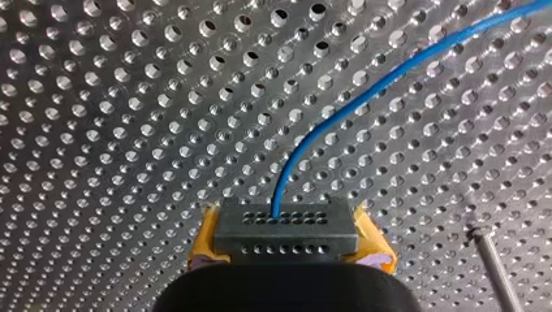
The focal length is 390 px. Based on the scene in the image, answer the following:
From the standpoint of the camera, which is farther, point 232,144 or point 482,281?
point 482,281

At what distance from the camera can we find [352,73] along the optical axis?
223 mm

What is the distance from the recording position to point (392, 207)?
28.5 cm

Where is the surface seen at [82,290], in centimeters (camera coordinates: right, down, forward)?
(-19.5, 12.3, 39.3)

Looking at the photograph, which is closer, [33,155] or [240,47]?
[240,47]

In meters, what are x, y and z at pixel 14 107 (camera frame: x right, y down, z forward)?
(-0.174, -0.040, 0.260)

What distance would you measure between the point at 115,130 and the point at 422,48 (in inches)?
7.81

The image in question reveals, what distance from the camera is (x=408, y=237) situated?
0.303 metres

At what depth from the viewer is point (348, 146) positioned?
25.6 centimetres

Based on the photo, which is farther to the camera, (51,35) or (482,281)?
(482,281)

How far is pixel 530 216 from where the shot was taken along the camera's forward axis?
0.278 m

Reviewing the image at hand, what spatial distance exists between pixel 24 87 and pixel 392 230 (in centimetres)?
27.2

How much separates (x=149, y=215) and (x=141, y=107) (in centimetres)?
10.0

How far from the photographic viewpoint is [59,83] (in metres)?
0.246

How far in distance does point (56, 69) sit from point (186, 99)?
0.080 metres

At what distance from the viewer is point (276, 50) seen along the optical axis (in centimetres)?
21.9

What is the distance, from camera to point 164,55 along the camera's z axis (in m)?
0.227

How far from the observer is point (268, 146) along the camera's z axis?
26.1 cm

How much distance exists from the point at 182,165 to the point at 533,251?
274 millimetres

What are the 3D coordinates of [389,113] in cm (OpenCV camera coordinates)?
(6.8, -3.2, 23.7)

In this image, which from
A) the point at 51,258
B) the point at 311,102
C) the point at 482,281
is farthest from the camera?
the point at 51,258

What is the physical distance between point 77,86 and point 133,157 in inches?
2.34

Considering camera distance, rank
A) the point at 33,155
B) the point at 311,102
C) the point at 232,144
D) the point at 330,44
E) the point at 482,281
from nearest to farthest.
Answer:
the point at 330,44 → the point at 311,102 → the point at 232,144 → the point at 33,155 → the point at 482,281
